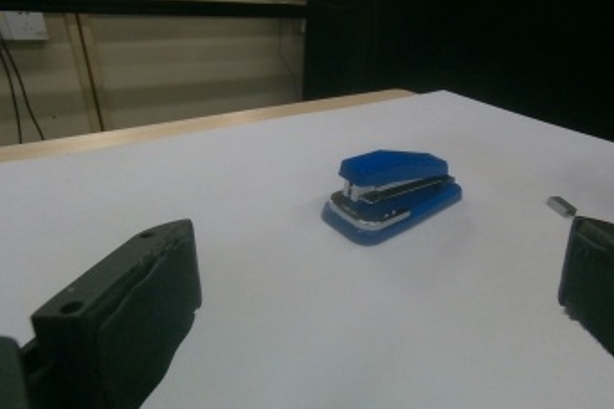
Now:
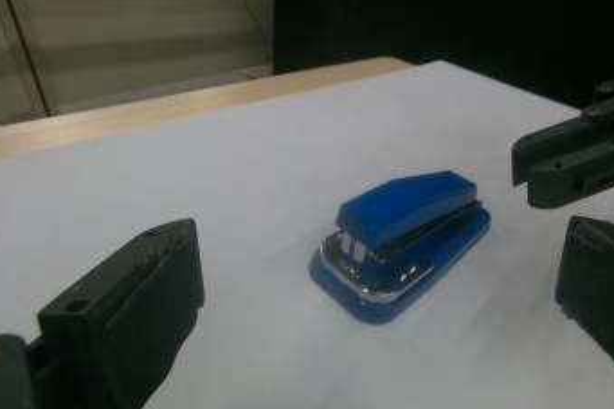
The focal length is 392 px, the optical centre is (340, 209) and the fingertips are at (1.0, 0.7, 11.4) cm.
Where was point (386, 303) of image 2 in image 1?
[374, 230]
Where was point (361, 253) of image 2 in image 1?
[355, 194]
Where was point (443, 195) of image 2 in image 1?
[420, 163]
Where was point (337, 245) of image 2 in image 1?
[341, 196]
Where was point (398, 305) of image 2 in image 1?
[384, 233]
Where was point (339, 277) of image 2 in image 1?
[341, 215]
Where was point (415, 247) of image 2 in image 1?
[397, 199]
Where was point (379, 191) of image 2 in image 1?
[369, 155]
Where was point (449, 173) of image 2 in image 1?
[427, 154]
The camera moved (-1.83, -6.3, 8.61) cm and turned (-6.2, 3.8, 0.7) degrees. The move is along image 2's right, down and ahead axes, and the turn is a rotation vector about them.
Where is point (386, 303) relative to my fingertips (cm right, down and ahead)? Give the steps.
Match in image 1: (374, 230)
Lens distortion: small
Without the rotation = (374, 230) rotated by (6.2, -3.8, -0.7) degrees = (348, 187)
Disparity in y = 187 − 303 = -116 px
Pixels from centre = 187 − 209 = -22 px
Depth = (focal length × move down − pixels from centre × move ahead) ÷ disparity = (392 × (-6.3) − (-22) × 8.61) ÷ (-116) = (-2469.6 − (-189.42)) ÷ (-116) = -2280.18 ÷ (-116) = 19.7 cm
Right of the camera = (x − centre x) × depth ÷ focal length = (386 − 340) × 19.7 ÷ 392 = 2.3 cm
Down from the camera = (y − centre y) × depth ÷ focal length = (303 − 209) × 19.7 ÷ 392 = 4.7 cm
From the fingertips = (right, down, depth) − fingertips = (2.3, 4.7, 19.7) − (1.0, 0.7, 11.4) = (1.3, 4.0, 8.3) cm
Would the fingertips close on that exact spot? no
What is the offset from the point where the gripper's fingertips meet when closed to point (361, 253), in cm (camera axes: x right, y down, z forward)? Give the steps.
Match in image 1: (355, 194)
Lens distortion: small
Without the rotation = (355, 194) rotated by (6.2, -3.8, -0.7) degrees = (329, 151)
Disparity in y = 151 − 253 = -102 px
Pixels from centre = 151 − 209 = -58 px
Depth = (focal length × move down − pixels from centre × move ahead) ÷ disparity = (392 × (-6.3) − (-58) × 8.61) ÷ (-102) = (-2469.6 − (-499.38)) ÷ (-102) = -1970.22 ÷ (-102) = 19.3 cm
Right of the camera = (x − centre x) × depth ÷ focal length = (361 − 340) × 19.3 ÷ 392 = 1.0 cm
Down from the camera = (y − centre y) × depth ÷ focal length = (253 − 209) × 19.3 ÷ 392 = 2.2 cm
From the fingertips = (right, down, depth) − fingertips = (1.0, 2.2, 19.3) − (1.0, 0.7, 11.4) = (0.0, 1.5, 7.9) cm
Would the fingertips close on that exact spot? no
